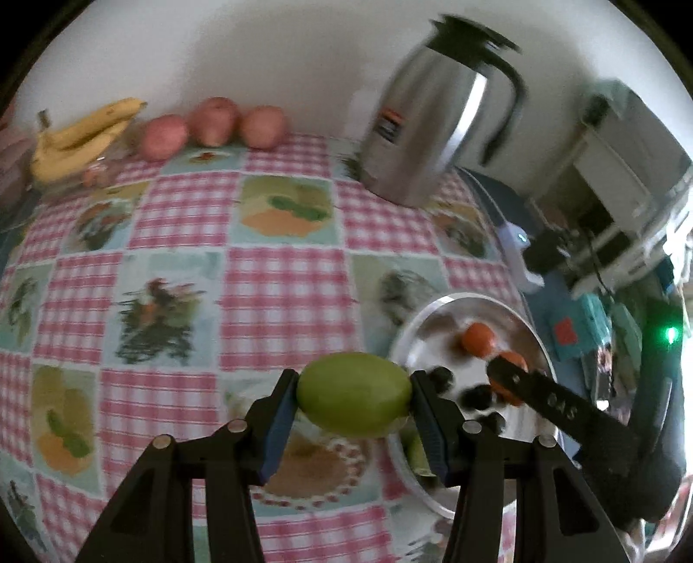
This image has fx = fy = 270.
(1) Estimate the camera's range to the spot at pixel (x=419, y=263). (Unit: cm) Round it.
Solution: 30 cm.
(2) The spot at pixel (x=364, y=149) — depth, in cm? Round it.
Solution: 32 cm.
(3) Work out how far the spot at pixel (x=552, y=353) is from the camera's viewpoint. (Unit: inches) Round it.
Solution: 12 in.
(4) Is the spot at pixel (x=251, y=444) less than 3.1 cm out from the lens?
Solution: Nope.
